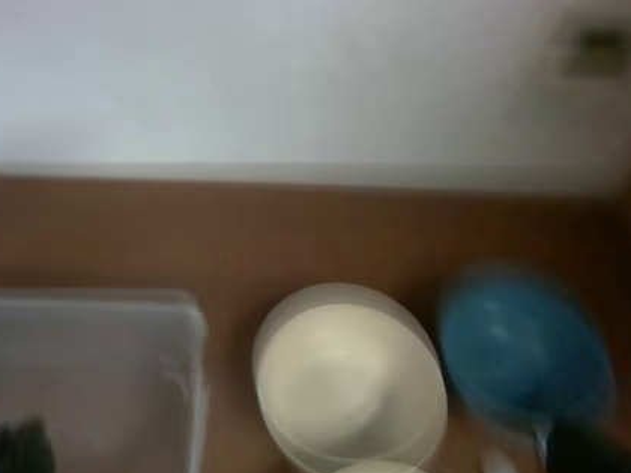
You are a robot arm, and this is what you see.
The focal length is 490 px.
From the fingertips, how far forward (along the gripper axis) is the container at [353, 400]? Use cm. 32.0 centimetres
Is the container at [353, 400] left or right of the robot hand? right
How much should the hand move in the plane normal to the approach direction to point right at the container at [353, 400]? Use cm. 6.5 centimetres to the right, then 25.2 centimetres down
